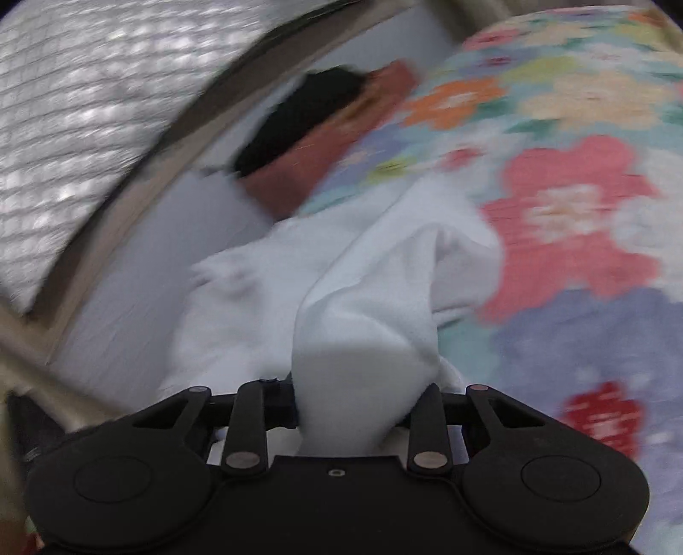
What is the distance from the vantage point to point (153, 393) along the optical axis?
75.1cm

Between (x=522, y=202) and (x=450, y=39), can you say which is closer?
(x=522, y=202)

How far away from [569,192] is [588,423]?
0.16 metres

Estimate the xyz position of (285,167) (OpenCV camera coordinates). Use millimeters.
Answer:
(-85, -218, 499)

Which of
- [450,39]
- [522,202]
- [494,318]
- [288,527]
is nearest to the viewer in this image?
[288,527]

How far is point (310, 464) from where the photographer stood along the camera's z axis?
58 mm

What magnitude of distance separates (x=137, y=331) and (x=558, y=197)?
85.9 cm

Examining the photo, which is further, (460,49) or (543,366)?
(460,49)

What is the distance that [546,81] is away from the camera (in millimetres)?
263

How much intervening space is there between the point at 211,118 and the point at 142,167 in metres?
0.21

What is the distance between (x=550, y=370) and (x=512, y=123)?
0.875 ft

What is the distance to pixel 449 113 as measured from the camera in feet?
1.18

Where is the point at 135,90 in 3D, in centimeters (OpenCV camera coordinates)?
(-47.0, -48.8, 51.9)

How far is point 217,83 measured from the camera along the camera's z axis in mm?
592

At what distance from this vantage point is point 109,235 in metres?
0.61

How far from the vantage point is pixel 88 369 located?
0.63 metres

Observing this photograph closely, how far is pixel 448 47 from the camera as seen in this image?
99.3 centimetres

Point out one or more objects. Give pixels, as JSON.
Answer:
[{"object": "shiny textured panel", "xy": [77, 106]}]
